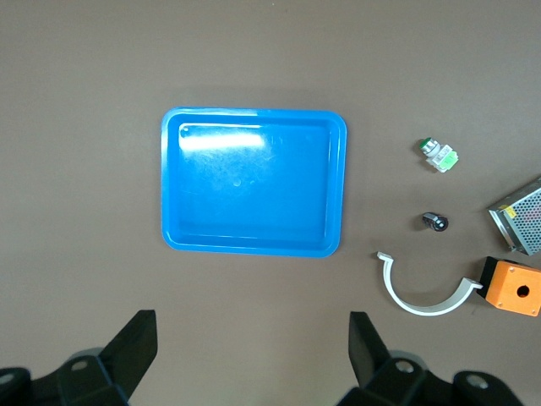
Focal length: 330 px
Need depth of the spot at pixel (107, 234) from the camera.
25.6 inches
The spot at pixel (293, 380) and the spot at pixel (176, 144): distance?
20.7 inches
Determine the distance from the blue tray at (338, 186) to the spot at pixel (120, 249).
17.5 inches
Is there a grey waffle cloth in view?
no
